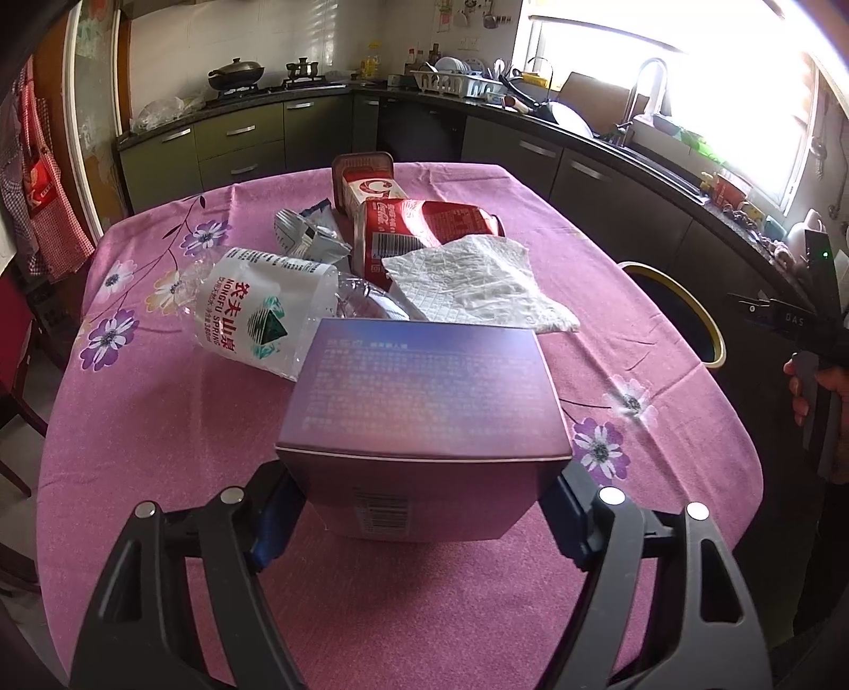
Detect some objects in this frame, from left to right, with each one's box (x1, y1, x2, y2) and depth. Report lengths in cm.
clear plastic bottle: [175, 247, 339, 381]; 15.2 cm
clear plastic bottle: [336, 272, 410, 321]; 16.4 cm
red snack box: [351, 198, 504, 289]; 21.4 cm
white paper napkin: [383, 235, 579, 333]; 19.2 cm
white dish rack: [410, 71, 506, 99]; 111.9 cm
wooden cutting board: [557, 72, 648, 134]; 90.3 cm

